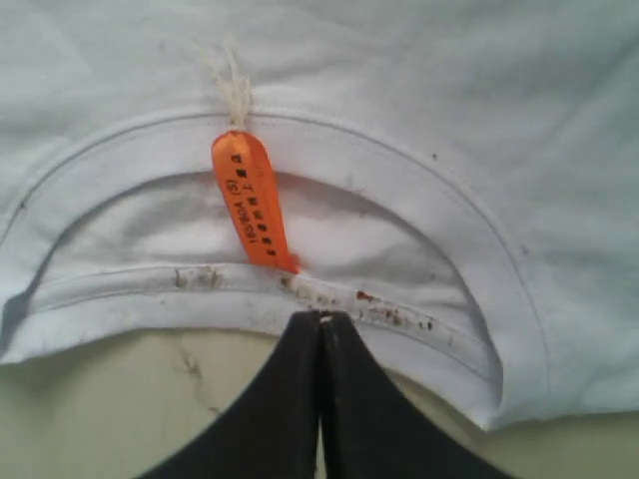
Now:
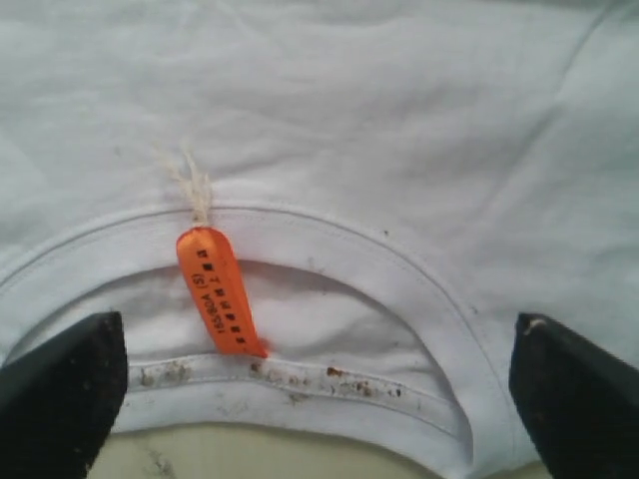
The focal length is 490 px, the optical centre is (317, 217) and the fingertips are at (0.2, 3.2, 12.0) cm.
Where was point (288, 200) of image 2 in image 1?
[331, 111]
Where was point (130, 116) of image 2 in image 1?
[175, 9]
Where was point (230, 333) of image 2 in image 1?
[261, 244]
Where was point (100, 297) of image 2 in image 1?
[140, 197]
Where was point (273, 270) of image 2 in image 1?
[311, 186]
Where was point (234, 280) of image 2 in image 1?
[268, 191]
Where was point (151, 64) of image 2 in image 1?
out of view
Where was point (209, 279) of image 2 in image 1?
[242, 186]
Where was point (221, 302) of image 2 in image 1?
[253, 212]
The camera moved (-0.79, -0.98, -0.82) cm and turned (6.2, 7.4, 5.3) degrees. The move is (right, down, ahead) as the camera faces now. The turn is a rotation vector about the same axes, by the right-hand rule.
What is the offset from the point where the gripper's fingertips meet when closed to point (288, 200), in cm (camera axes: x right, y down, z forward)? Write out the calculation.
In image 1: (331, 111)
Lens distortion: small
With the camera's turn undone = (331, 111) rotated by (-6.2, -7.4, -5.3) degrees = (261, 167)
Disparity in y = 167 − 200 = -33 px
Pixels from centre = 167 − 217 = -50 px
Depth = (focal length × move down − pixels from centre × move ahead) ÷ disparity = (490 × (-0.98) − (-50) × (-0.82)) ÷ (-33) = (-480.2 − 41) ÷ (-33) = -521.2 ÷ (-33) = 15.8 cm
Right of the camera = (x − centre x) × depth ÷ focal length = (288 − 317) × 15.8 ÷ 490 = -0.9 cm
Down from the camera = (y − centre y) × depth ÷ focal length = (200 − 217) × 15.8 ÷ 490 = -0.5 cm
From the fingertips = (right, down, depth) − fingertips = (-0.9, -0.5, 15.8) − (0.2, 3.2, 12.0) = (-1.1, -3.7, 3.8) cm
Is that point where the fingertips would close? no
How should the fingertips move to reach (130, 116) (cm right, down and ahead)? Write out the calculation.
In image 1: (175, 9)
Lens distortion: small
With the camera's turn undone = (175, 9) rotated by (-6.2, -7.4, -5.3) degrees = (94, 77)
Disparity in y = 77 − 116 = -39 px
Pixels from centre = 77 − 217 = -140 px
Depth = (focal length × move down − pixels from centre × move ahead) ÷ disparity = (490 × (-0.98) − (-140) × (-0.82)) ÷ (-39) = (-480.2 − 114.8) ÷ (-39) = -595 ÷ (-39) = 15.3 cm
Right of the camera = (x − centre x) × depth ÷ focal length = (130 − 317) × 15.3 ÷ 490 = -5.8 cm
Down from the camera = (y − centre y) × depth ÷ focal length = (116 − 217) × 15.3 ÷ 490 = -3.2 cm
From the fingertips = (right, down, depth) − fingertips = (-5.8, -3.2, 15.3) − (0.2, 3.2, 12.0) = (-6.0, -6.4, 3.3) cm
Is that point where the fingertips would close? no
